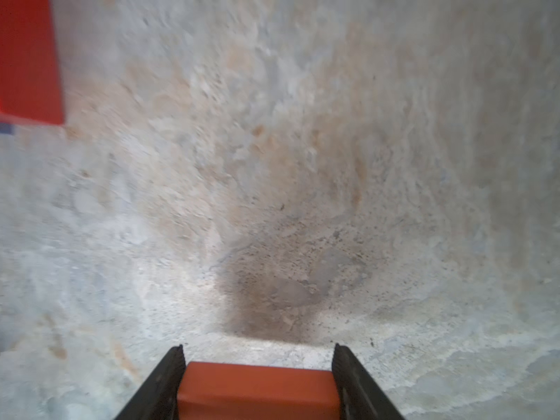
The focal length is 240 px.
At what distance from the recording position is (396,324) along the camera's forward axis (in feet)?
0.417

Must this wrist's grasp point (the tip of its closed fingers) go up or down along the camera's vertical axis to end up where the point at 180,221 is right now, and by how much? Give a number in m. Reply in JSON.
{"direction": "up", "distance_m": 0.051}

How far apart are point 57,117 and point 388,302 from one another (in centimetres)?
18.5

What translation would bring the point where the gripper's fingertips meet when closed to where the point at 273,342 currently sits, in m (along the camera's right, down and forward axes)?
(0.006, 0.013, 0.039)

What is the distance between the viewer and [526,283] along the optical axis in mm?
124

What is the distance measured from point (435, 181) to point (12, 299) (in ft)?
0.787

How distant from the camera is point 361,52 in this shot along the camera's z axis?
0.108 m

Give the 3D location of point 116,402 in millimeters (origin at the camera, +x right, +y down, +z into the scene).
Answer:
(-105, 116, 135)

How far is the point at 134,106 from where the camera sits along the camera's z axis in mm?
110

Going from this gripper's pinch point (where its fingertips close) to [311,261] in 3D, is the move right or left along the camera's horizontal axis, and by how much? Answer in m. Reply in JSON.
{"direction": "right", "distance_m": 0.025}

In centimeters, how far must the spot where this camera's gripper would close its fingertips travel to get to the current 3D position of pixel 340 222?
7.0

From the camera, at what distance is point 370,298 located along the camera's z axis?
0.125 meters

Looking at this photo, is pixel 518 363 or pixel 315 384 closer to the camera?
pixel 315 384

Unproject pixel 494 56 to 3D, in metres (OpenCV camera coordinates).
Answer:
(0.087, -0.058, 0.109)

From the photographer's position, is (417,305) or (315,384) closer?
(315,384)

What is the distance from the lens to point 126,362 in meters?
0.131

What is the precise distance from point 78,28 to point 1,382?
209 millimetres

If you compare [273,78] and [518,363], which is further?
[518,363]

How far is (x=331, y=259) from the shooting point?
0.400 feet

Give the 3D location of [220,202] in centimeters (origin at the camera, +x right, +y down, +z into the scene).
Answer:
(-3.1, -0.3, 11.7)

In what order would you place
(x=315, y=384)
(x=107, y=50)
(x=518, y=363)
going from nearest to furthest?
(x=315, y=384)
(x=107, y=50)
(x=518, y=363)

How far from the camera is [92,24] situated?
0.105 metres

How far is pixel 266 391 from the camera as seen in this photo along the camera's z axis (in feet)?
0.252

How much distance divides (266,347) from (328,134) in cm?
11.0

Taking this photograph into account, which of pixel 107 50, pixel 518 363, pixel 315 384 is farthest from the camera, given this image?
pixel 518 363
